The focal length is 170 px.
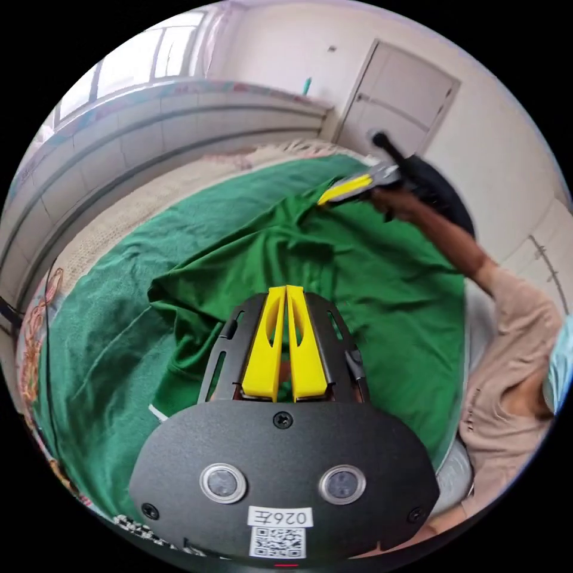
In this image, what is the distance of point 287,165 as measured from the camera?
52.2 cm

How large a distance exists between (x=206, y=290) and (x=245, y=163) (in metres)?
0.557

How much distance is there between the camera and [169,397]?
0.162 m

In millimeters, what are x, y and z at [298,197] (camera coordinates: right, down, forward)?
(24, -255, 410)

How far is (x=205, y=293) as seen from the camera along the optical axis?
0.238 meters

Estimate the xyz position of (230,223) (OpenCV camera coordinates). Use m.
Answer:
(-0.124, -0.143, 0.321)

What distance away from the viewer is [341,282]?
1.038ft

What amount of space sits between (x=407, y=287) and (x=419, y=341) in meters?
0.135

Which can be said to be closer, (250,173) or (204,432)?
(204,432)

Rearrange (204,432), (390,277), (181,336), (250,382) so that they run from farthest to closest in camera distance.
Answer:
(390,277) → (181,336) → (250,382) → (204,432)

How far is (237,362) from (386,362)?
28.1cm

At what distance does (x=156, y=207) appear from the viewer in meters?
0.329

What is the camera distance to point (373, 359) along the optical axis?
0.819 feet

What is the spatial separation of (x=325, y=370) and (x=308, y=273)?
0.243m

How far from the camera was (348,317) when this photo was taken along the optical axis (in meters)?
0.276

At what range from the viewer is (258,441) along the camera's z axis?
1.56 inches

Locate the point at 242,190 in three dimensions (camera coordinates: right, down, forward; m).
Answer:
(-0.122, -0.265, 0.380)

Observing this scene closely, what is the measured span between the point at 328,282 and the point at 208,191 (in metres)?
0.368

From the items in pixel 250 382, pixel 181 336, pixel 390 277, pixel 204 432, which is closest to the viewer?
pixel 204 432

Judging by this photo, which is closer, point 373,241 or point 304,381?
point 304,381

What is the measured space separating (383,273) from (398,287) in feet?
0.164

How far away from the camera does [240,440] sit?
39mm

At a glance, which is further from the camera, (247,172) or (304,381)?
(247,172)
